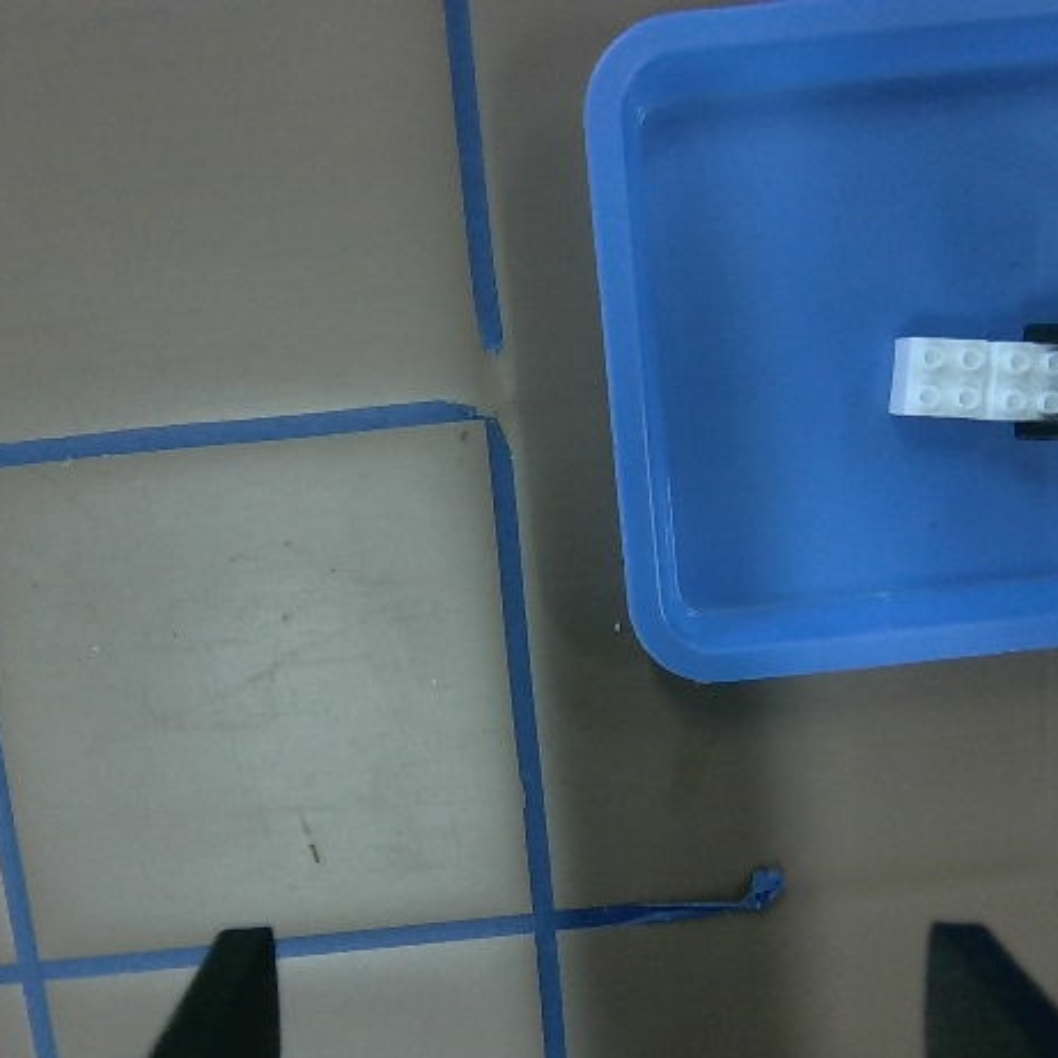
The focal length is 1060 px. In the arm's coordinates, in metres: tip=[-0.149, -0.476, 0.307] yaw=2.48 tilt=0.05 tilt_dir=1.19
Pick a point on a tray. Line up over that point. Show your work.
Tray: pixel (827, 182)
Going straight down, the gripper lands at: (542, 571)
Gap right in the image ≈ 0.120 m
Gap up in the image ≈ 0.166 m
Image right, in the arm's axes = (cos(yaw), sin(yaw)) = (cos(2.48), sin(2.48)) = (-0.789, 0.614)
Image up, in the arm's axes = (-sin(yaw), cos(yaw)) = (-0.614, -0.789)
Move = gap right × image right + gap up × image up = 0.120 × (-0.789, 0.614) + 0.166 × (-0.614, -0.789) = (-0.197, -0.057) m
New position = tip + move = (-0.149, -0.476) + (-0.197, -0.057) = (-0.346, -0.533) m
Distance to move = √((-0.197)² + (-0.057)²) = 0.205 m
Lined up before moving (within 0.02 m)? 0.205 ≥ 0.02, so no
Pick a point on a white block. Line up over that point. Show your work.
White block: pixel (981, 379)
Going straight down, the gripper lands at: (542, 571)
Gap right in the image ≈ 0.181 m
Gap up in the image ≈ 0.083 m
Image right, in the arm's axes = (cos(yaw), sin(yaw)) = (cos(2.48), sin(2.48)) = (-0.789, 0.614)
Image up, in the arm's axes = (-sin(yaw), cos(yaw)) = (-0.614, -0.789)
Move = gap right × image right + gap up × image up = 0.181 × (-0.789, 0.614) + 0.083 × (-0.614, -0.789) = (-0.194, 0.046) m
New position = tip + move = (-0.149, -0.476) + (-0.194, 0.046) = (-0.343, -0.430) m
Distance to move = √((-0.194)² + 0.046²) = 0.199 m
Lined up before moving (within 0.02 m)? 0.199 ≥ 0.02, so no
